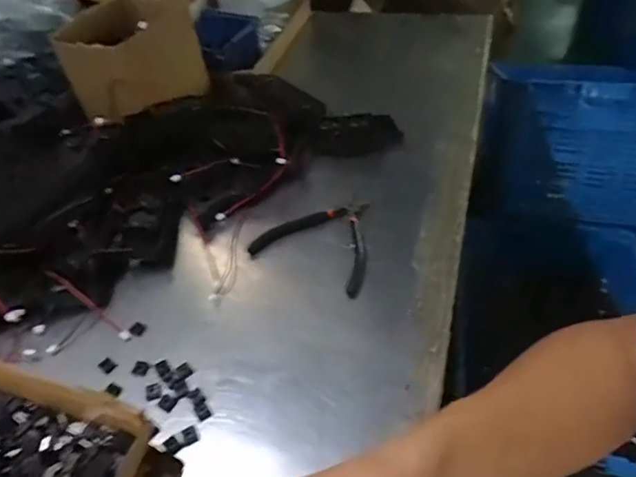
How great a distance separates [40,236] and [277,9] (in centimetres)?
71.8

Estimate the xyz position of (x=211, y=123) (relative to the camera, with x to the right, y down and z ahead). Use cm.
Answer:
(-13.9, -14.9, 66.4)

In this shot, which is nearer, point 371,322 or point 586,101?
point 371,322

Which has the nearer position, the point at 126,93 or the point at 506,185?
the point at 126,93

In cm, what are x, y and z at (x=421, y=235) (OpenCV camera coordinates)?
(11.2, -0.3, 54.7)

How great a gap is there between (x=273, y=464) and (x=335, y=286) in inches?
6.96

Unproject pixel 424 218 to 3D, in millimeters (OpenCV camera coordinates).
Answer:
(120, -22, 571)

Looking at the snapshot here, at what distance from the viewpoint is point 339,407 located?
418 mm

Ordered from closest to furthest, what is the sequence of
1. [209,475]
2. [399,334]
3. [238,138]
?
[209,475] → [399,334] → [238,138]

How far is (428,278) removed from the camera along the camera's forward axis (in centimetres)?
50.1

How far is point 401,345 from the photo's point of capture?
45.5 cm

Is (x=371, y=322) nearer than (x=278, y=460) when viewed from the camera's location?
No

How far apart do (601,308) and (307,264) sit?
1.245 meters

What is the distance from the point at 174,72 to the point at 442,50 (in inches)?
19.92

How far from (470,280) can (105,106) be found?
1144mm

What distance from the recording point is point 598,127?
1.047m

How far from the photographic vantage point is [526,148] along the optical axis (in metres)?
1.192

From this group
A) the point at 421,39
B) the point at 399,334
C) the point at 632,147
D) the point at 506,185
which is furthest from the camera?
the point at 506,185

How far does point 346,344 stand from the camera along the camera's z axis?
1.521ft

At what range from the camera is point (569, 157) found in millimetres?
1154

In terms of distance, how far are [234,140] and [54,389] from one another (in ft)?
1.210

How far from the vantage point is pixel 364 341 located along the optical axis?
1.526 feet

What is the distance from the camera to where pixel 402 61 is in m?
1.029
